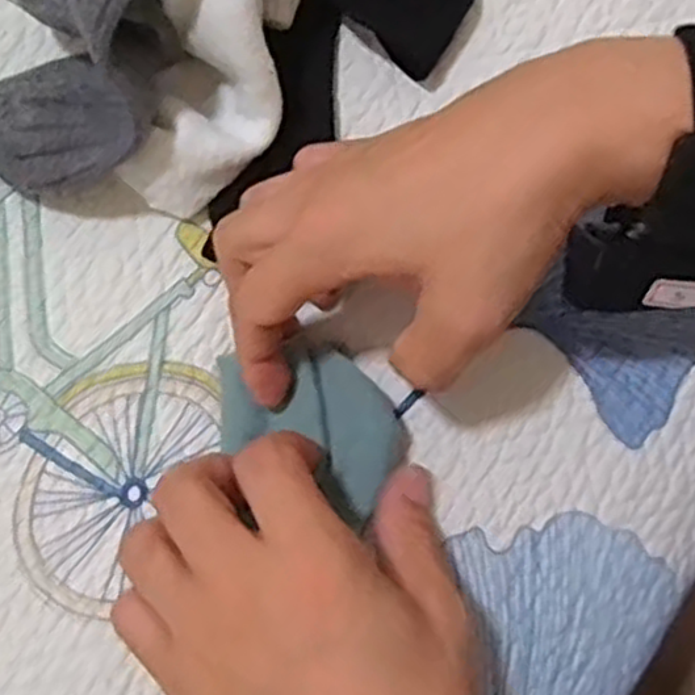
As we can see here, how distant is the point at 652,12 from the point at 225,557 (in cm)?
32.1

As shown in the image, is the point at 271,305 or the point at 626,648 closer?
the point at 271,305

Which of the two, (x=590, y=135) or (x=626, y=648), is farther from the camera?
(x=626, y=648)

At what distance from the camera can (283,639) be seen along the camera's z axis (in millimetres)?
298

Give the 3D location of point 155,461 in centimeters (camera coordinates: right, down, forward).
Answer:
(-8.4, 4.9, 38.3)

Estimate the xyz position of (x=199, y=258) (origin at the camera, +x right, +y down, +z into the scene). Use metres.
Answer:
(-0.069, -0.041, 0.398)

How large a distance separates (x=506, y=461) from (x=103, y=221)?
0.210 m

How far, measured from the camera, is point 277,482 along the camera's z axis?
0.316m

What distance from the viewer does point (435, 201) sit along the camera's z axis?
30.4 centimetres

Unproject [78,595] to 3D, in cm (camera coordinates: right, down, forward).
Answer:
(-11.3, 10.3, 36.8)

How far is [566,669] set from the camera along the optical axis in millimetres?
381

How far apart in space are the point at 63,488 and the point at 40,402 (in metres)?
0.039

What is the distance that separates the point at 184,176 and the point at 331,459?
137 millimetres

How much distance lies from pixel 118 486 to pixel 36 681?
8.4 cm

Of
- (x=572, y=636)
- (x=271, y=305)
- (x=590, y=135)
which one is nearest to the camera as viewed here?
(x=590, y=135)

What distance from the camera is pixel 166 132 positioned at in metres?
0.377

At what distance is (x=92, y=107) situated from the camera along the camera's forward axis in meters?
0.377

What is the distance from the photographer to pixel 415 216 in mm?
306

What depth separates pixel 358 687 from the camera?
28.8 centimetres

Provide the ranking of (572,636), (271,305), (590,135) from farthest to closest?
(572,636) > (271,305) > (590,135)

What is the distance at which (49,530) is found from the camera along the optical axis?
37.2cm

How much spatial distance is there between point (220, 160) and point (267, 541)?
0.559ft
